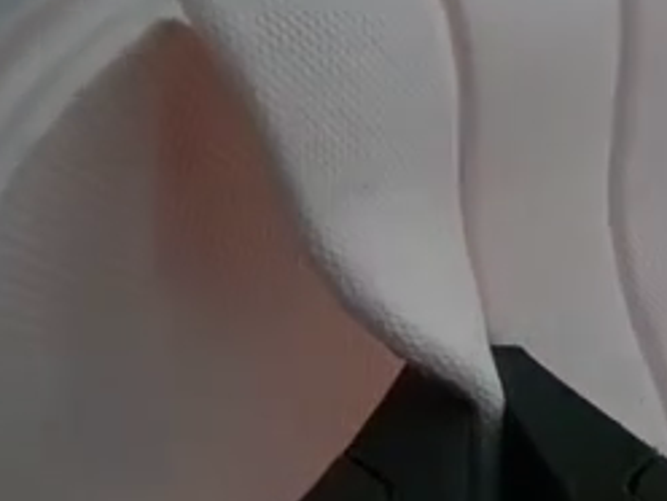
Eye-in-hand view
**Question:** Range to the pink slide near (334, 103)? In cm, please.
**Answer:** 8.8

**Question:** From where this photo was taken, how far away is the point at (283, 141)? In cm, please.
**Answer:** 8.5

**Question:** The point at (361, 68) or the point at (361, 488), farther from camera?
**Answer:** point at (361, 68)

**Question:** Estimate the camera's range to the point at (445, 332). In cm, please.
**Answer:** 8.7

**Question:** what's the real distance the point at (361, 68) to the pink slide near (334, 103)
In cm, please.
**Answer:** 0.5

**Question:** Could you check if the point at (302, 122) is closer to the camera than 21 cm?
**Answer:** Yes.

